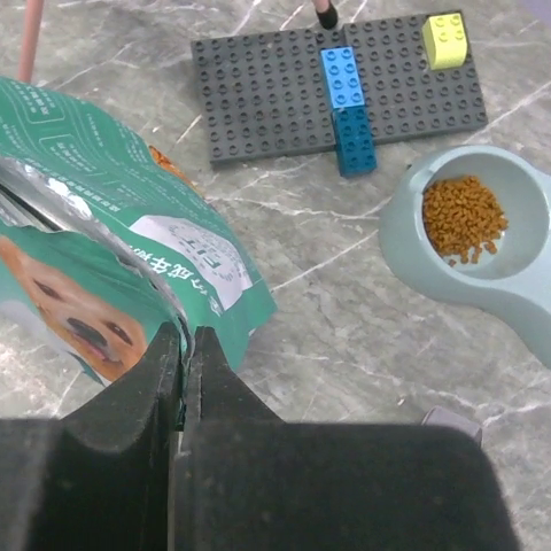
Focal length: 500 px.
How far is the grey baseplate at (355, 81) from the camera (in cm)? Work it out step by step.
Physical span ≈ 28.3 cm
Endpoints: (201, 103), (473, 66)
Span in the image = √((473 − 201)² + (103 − 66)²) = 275 px
Depth = focal length × physical span ÷ span in the image = 500 × 28.3 ÷ 275 = 51.5 cm
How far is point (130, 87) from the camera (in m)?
0.515
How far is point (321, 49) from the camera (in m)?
0.513
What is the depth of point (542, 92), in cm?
53.1
